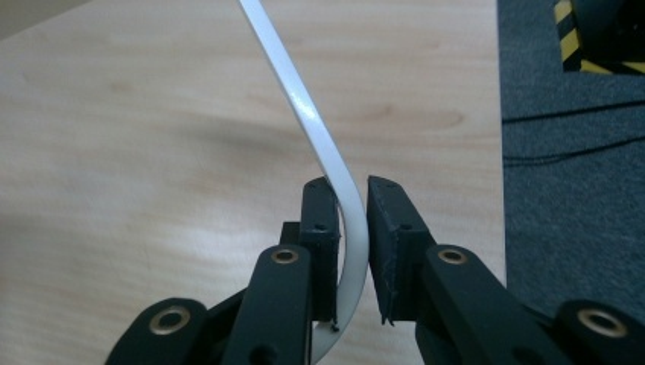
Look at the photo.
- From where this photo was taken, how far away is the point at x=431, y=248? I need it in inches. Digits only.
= 2.8
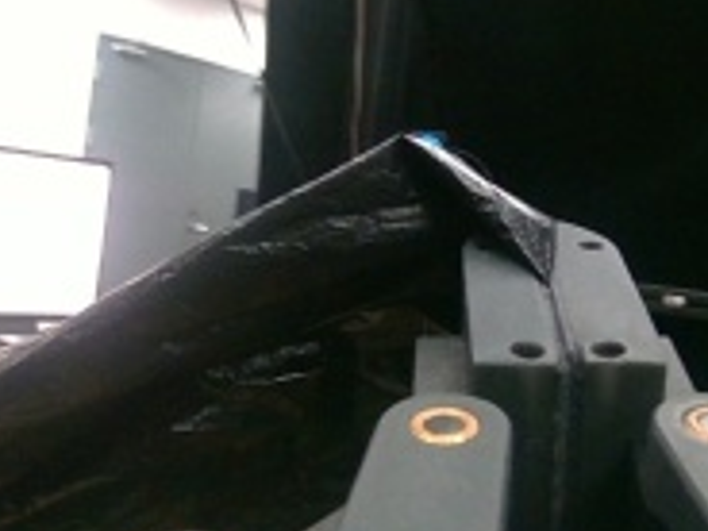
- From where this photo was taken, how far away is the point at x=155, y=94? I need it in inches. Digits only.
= 183.6
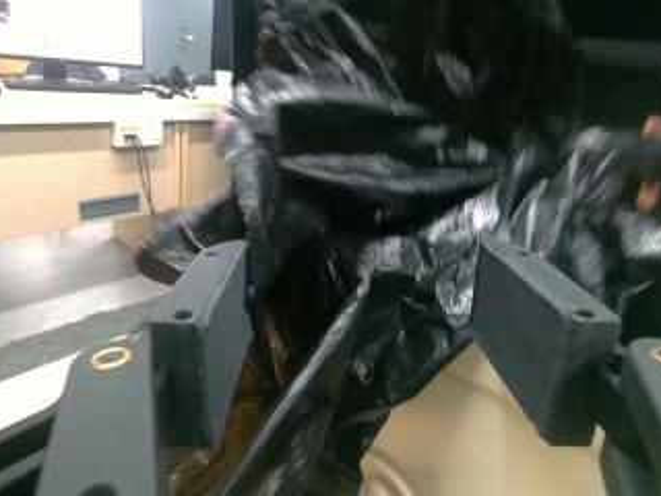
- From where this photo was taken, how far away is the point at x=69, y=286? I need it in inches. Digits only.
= 67.8
